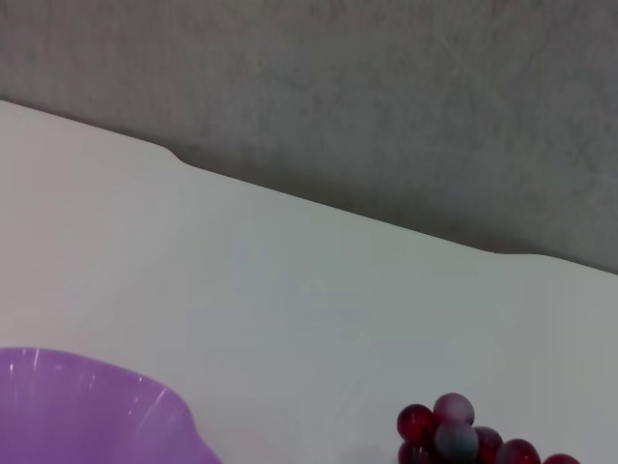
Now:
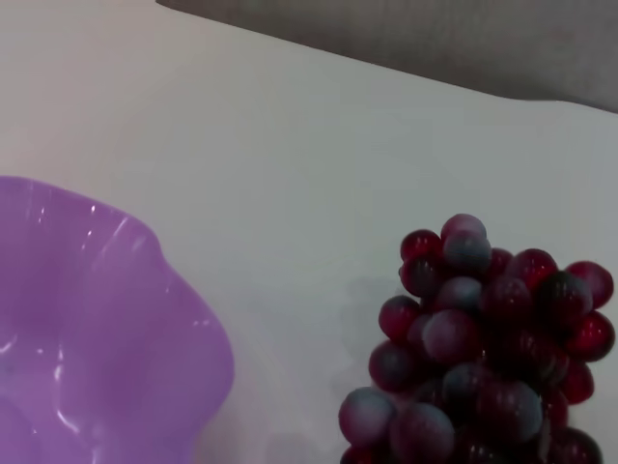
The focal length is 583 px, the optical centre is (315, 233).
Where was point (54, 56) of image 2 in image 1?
[91, 214]
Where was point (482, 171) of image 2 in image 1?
[471, 324]
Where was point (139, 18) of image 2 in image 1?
[166, 176]
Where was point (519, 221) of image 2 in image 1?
[507, 375]
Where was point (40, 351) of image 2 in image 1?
out of view
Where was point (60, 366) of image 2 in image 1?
out of view
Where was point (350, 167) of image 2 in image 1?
[353, 320]
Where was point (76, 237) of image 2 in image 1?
[121, 406]
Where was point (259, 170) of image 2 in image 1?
[272, 324]
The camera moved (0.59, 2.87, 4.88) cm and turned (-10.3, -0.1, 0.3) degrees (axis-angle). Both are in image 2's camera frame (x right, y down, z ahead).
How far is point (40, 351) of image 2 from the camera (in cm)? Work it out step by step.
Same point in image 1: out of view, so can't triangulate
Estimated depth ~ 24.0 cm
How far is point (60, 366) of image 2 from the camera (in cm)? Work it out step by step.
Same point in image 1: out of view, so can't triangulate
Estimated depth ~ 23.6 cm
